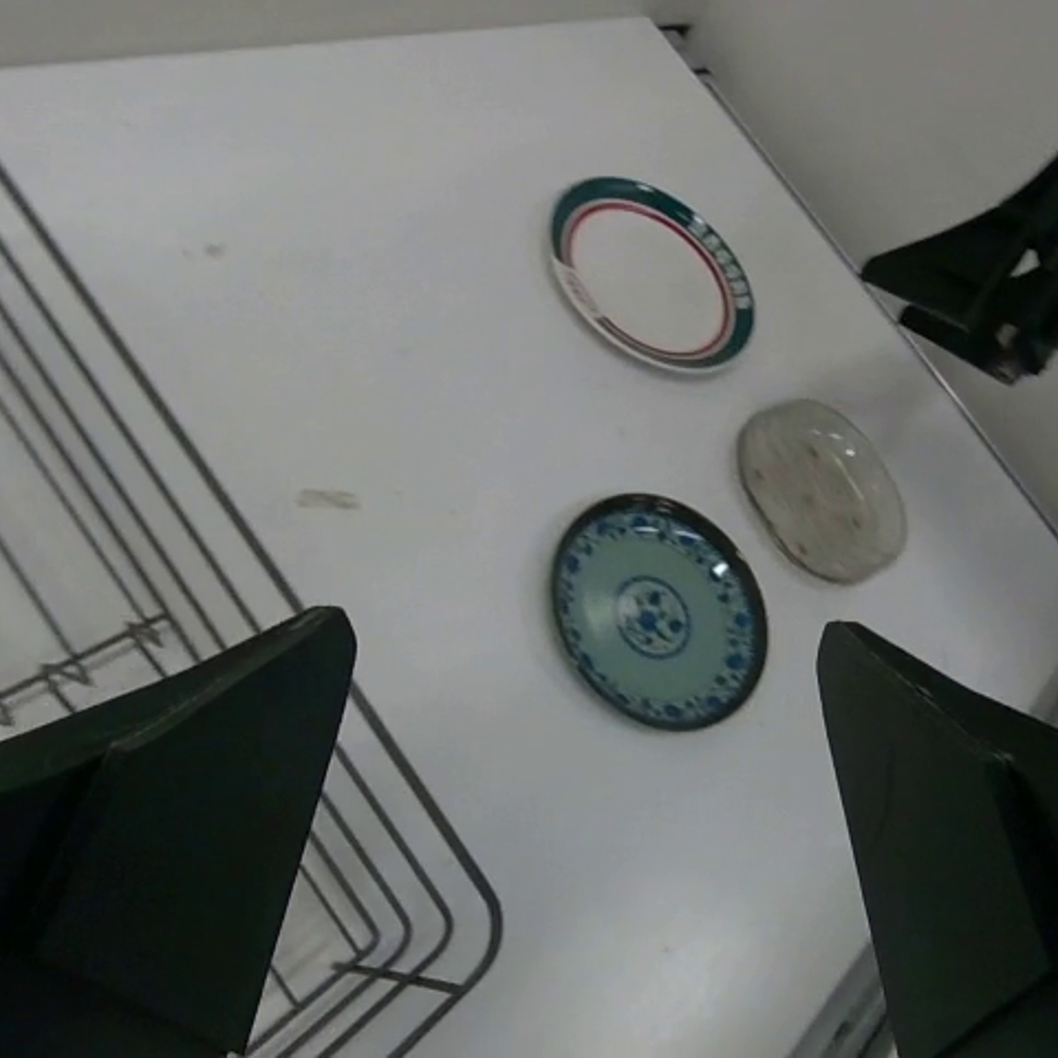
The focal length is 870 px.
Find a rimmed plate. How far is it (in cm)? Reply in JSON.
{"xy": [646, 270], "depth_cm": 66.4}
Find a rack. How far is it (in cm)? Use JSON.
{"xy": [82, 556], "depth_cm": 39.9}
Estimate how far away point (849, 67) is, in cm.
79.3
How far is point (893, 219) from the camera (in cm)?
82.7
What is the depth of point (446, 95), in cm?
64.4
